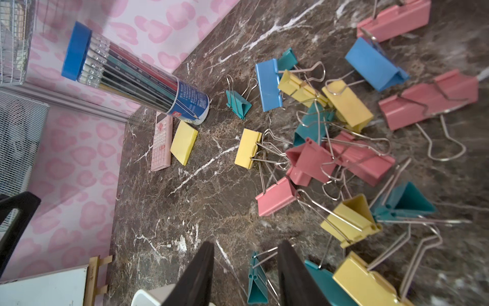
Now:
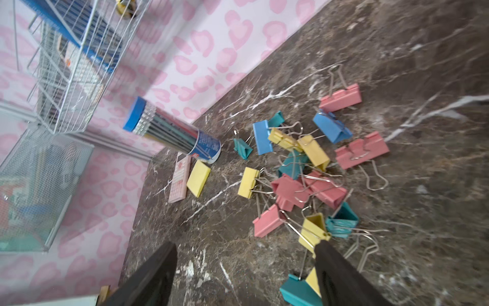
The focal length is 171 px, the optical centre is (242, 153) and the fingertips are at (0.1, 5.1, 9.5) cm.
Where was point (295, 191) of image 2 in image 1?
[322, 162]
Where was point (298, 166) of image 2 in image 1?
[323, 126]
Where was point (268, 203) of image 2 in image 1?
[275, 174]
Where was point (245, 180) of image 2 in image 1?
[243, 146]
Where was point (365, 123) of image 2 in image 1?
[430, 59]
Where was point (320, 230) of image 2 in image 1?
[364, 220]
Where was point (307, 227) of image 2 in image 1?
[342, 214]
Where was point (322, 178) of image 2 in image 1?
[357, 143]
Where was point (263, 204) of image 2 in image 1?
[268, 176]
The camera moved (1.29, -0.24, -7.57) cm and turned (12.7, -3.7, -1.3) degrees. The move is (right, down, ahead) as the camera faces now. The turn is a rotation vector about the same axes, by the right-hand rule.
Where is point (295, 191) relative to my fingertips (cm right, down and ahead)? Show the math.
In image 1: (322, 162)
Lens distortion: small
Corrected for the turn = (322, 162) rotated by (-12.7, 3.7, 1.3) degrees = (339, 204)
Shift in x = 339 - 295 = 44 px
Pixels from centre = 339 - 242 = 97 px
Depth = (focal length * move right - pixels from centre * move ahead) / shift = (171 * 1.29 - 97 * (-7.57)) / 44 = (220.59 - (-734.29)) / 44 = 954.88 / 44 = 21.7 cm
Right of the camera ~ 6.7 cm
Down from the camera ~ 4.4 cm
From the fingertips = (right, down, depth) - fingertips = (6.7, 4.4, 21.7) - (0.1, 5.1, 9.5) = (6.6, -0.7, 12.2) cm
Would closing now pinch that exact spot? no
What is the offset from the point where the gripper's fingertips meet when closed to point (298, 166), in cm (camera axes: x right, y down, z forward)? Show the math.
In image 1: (323, 126)
Lens distortion: small
Corrected for the turn = (323, 126) rotated by (-12.7, 3.7, 1.3) degrees = (336, 166)
Shift in x = 336 - 298 = 38 px
Pixels from centre = 336 - 242 = 94 px
Depth = (focal length * move right - pixels from centre * move ahead) / shift = (171 * 1.29 - 94 * (-7.57)) / 38 = (220.59 - (-711.58)) / 38 = 932.17 / 38 = 24.5 cm
Right of the camera ~ 8.0 cm
Down from the camera ~ 1.7 cm
From the fingertips = (right, down, depth) - fingertips = (8.0, 1.7, 24.5) - (0.1, 5.1, 9.5) = (7.9, -3.4, 15.0) cm
Would closing now pinch that exact spot? no
